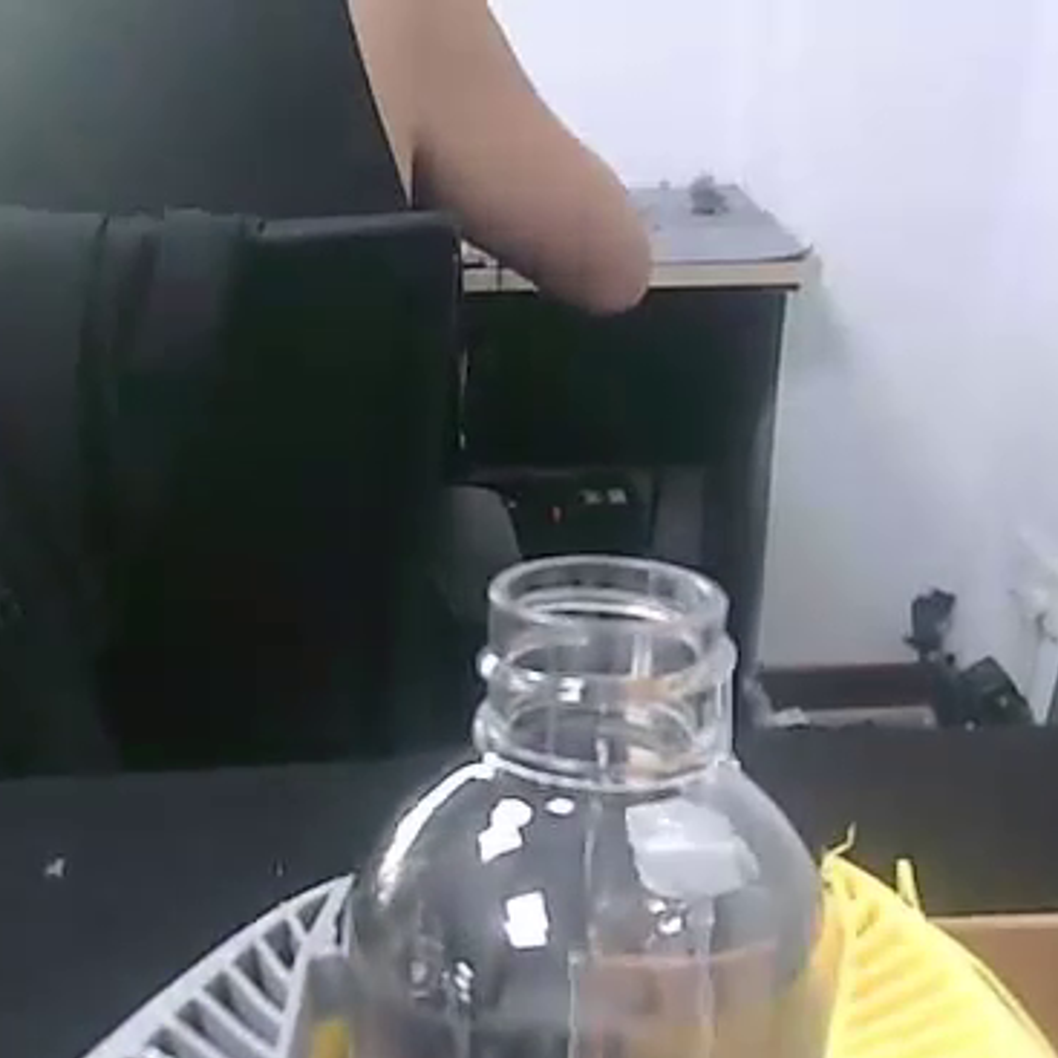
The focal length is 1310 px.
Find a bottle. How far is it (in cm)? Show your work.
Location: (595, 952)
Endpoints: (350, 970), (834, 970)
Span in pixels = 834 − 350 = 484 px
Actual span ≈ 4.0 cm
Distance from the camera = focal length × actual span / span in pixels = 1310 × 4.0 / 484 = 10.8 cm
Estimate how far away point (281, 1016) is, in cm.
10.2
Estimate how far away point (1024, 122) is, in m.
1.49
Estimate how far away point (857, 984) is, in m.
0.11
